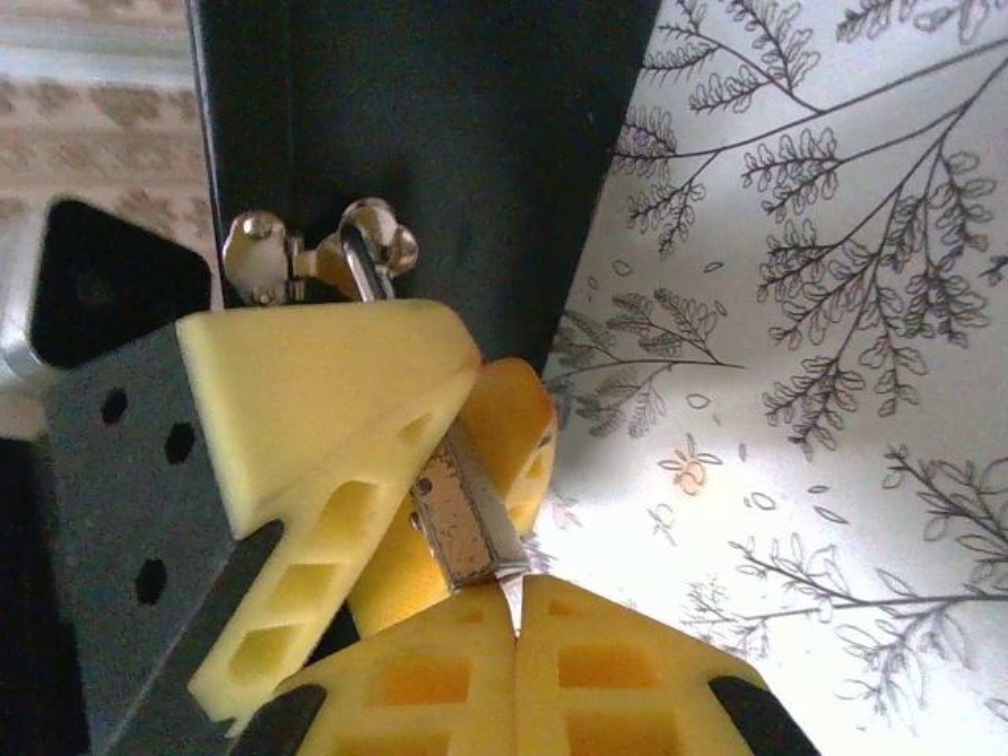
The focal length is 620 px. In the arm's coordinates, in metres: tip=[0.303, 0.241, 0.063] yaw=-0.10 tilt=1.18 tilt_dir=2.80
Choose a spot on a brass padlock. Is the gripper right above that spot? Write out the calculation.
Brass padlock: at (462, 520)
Spot straight below the gripper: (516, 611)
Gap right in the image ≈ -0.004 m
Gap up in the image ≈ 0.016 m
Image right, in the arm's axes = (cos(yaw), sin(yaw)) = (cos(-0.10), sin(-0.10)) = (0.995, -0.100)
Image up, in the arm's axes = (-sin(yaw), cos(yaw)) = (0.100, 0.995)
Move = gap right · image right + gap up · image up = -0.004 · (0.995, -0.100) + 0.016 · (0.100, 0.995) = (-0.002, 0.016) m
Target = tip + move = (0.303, 0.241) + (-0.002, 0.016) = (0.301, 0.257) m
Distance to move = √((-0.002)² + 0.016²) = 0.016 m
Lined up (within 0.02 m)? 0.016 < 0.02, so yes
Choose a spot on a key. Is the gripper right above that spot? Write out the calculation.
Key: at (514, 596)
Spot straight below the gripper: (516, 611)
Gap right in the image ≈ 0.007 m
Gap up in the image ≈ 0.008 m
Image right, in the arm's axes = (cos(yaw), sin(yaw)) = (cos(-0.10), sin(-0.10)) = (0.995, -0.100)
Image up, in the arm's axes = (-sin(yaw), cos(yaw)) = (0.100, 0.995)
Move = gap right · image right + gap up · image up = 0.007 · (0.995, -0.100) + 0.008 · (0.100, 0.995) = (0.008, 0.007) m
Target = tip + move = (0.303, 0.241) + (0.008, 0.007) = (0.311, 0.248) m
Distance to move = √(0.008² + 0.007²) = 0.011 m
Lined up (within 0.02 m)? 0.011 < 0.02, so yes
